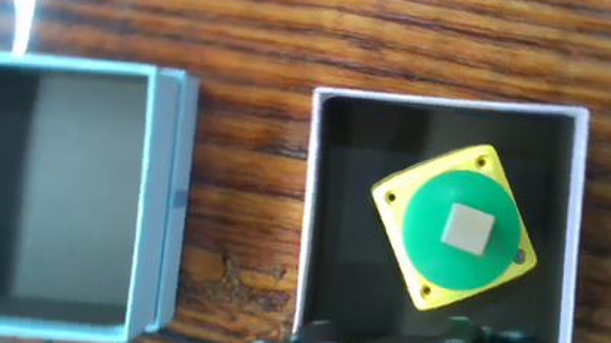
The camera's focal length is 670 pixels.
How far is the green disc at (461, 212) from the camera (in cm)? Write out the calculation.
Physical span: about 6.1 cm
Edges: (461, 170), (461, 289)
Span in the image = 289 - 170 = 119 px
Distance = focal length * physical span / span in the image = 670 * 6.1 / 119 = 34.3 cm
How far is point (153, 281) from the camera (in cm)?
37.9
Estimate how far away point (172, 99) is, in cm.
37.6
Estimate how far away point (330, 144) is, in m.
0.41
